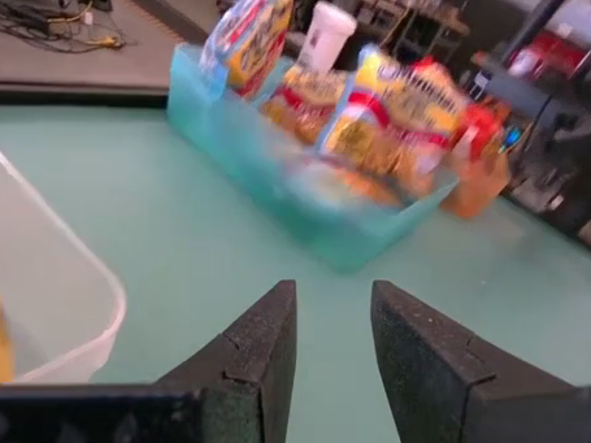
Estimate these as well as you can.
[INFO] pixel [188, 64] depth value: 0.359 m.
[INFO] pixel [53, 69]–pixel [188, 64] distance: 2.221 m.
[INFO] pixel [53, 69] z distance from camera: 2.149 m.
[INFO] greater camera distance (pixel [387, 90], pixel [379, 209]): Pixel [387, 90].
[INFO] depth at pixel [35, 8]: 2.634 m.
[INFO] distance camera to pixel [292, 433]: 0.215 m.
